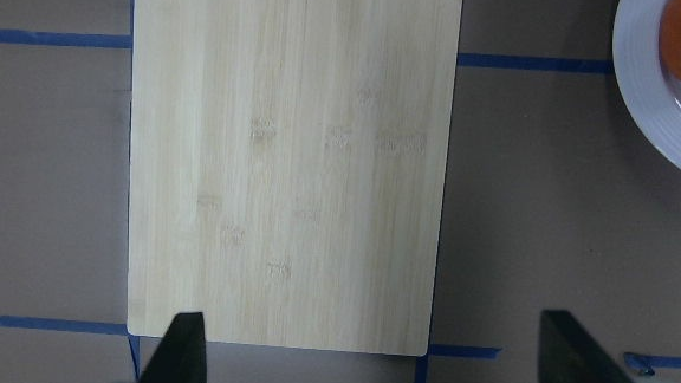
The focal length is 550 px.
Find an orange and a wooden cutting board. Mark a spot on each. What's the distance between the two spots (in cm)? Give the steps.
Orange: at (680, 20), depth ≈ 37.8 cm
Wooden cutting board: at (296, 44), depth ≈ 41.1 cm
Gap across the image ≈ 26.7 cm
Depth gap = 41.1 − 37.8 = 3.3 cm
Straight-line distance = √(gap across the image² + depth gap²) = √(26.7² + 3.3²) = 26.9 cm
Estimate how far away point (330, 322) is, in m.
0.440
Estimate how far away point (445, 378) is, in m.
0.455
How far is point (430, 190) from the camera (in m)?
0.426
